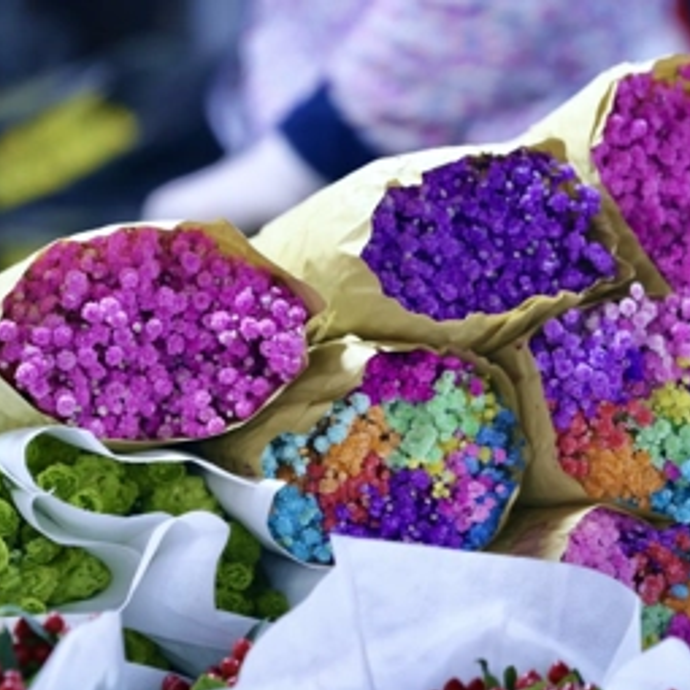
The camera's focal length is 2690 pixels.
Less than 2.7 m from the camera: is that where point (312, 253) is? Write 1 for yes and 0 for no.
1

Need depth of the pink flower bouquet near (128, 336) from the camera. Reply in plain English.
1.54 m.

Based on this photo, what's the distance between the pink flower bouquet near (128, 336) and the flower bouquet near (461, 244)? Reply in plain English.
Roughly 0.20 m.

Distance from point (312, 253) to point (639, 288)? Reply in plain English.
Estimated: 0.20 m.

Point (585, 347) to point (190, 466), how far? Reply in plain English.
~0.25 m

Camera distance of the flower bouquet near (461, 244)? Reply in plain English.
It's 1.59 m away.

